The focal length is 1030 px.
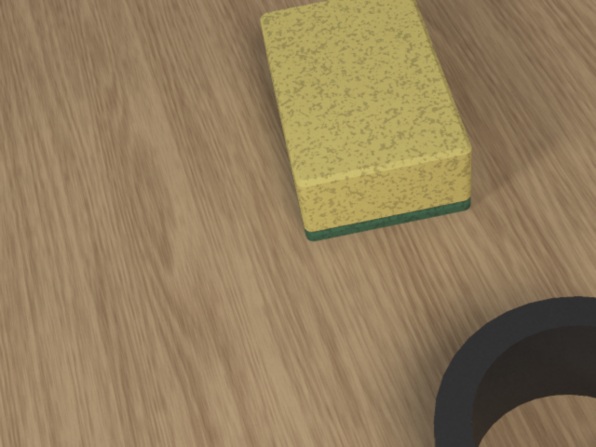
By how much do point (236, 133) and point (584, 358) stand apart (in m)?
0.208

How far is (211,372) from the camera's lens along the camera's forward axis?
417 millimetres

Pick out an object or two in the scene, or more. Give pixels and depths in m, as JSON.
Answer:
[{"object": "sponge", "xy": [365, 115], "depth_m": 0.442}]

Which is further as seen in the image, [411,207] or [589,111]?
[589,111]

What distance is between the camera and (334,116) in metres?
0.444

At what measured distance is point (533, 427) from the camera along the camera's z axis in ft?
1.264

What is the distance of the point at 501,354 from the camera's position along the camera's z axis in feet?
1.154

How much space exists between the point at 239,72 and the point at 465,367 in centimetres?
23.5

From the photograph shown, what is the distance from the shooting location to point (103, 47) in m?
0.553

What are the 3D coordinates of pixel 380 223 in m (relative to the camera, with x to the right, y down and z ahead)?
(0.036, 0.000, 0.449)

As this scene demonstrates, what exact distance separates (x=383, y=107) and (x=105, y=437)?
179 mm

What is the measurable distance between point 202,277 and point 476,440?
140 mm

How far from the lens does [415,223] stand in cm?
45.3

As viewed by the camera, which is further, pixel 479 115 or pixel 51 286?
pixel 479 115

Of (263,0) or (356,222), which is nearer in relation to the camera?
(356,222)

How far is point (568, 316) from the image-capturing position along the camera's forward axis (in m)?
0.358

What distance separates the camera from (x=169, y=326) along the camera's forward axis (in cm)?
43.4

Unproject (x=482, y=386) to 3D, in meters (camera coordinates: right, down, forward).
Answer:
(0.063, 0.056, 0.352)
